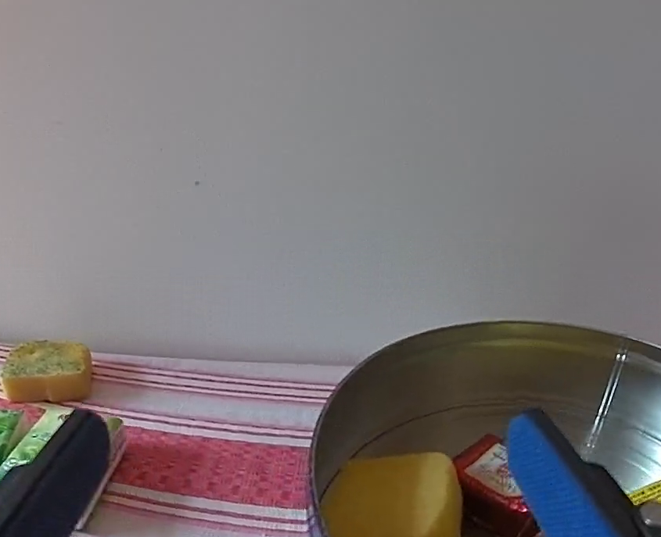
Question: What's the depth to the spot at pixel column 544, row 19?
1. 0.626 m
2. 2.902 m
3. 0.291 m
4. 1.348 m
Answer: 3. 0.291 m

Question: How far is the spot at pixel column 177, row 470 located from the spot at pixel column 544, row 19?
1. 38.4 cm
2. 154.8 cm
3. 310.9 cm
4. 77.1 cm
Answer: 1. 38.4 cm

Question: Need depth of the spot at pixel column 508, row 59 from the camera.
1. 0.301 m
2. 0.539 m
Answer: 1. 0.301 m

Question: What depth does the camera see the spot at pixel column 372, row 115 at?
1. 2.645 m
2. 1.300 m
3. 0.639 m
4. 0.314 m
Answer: 4. 0.314 m

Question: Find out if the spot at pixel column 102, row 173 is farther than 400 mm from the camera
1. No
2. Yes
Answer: 1. No

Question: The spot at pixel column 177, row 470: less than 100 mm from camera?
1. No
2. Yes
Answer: 1. No

